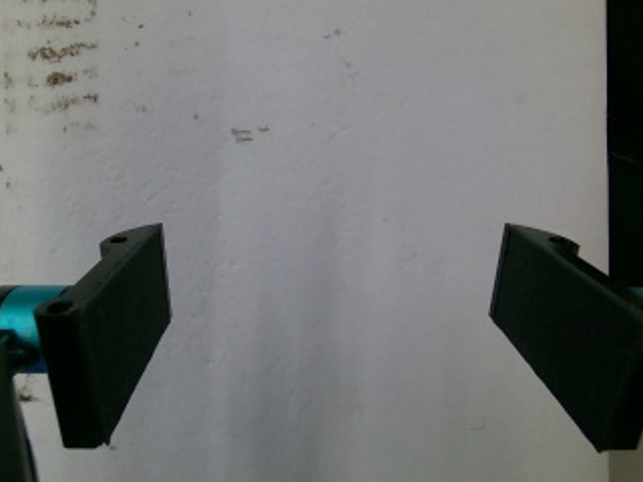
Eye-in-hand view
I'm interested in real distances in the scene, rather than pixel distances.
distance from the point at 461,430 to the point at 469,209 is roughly 3.9 inches
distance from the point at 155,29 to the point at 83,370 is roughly 6.4 inches
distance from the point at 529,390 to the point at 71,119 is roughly 9.2 inches
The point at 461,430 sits 7.8 inches from the camera.
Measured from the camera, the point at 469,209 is 7.7 inches away.
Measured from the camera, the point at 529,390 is 7.9 inches away.
